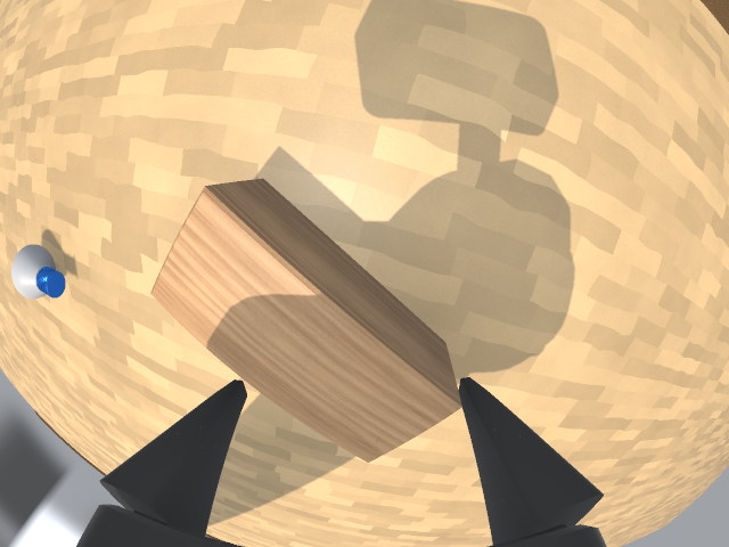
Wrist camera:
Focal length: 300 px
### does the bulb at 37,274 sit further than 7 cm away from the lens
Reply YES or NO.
YES

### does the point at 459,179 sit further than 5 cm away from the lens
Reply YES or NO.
YES

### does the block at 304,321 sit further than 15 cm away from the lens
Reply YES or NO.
NO

